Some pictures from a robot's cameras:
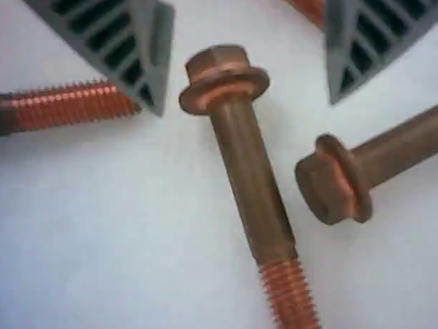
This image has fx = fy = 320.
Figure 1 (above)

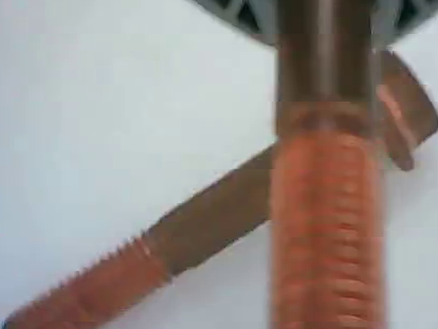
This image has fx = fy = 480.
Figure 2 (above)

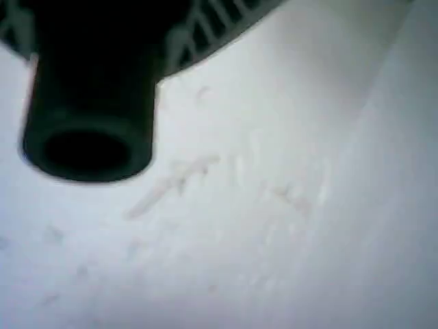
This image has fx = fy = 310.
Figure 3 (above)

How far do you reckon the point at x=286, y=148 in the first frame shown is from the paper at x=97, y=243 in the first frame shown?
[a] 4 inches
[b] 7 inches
a
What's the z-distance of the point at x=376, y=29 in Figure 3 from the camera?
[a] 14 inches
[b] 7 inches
b
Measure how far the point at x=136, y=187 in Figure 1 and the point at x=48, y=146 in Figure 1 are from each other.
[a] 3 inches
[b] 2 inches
b
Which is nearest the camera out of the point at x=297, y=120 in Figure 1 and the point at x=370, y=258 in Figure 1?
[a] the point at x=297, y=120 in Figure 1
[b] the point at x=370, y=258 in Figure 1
a
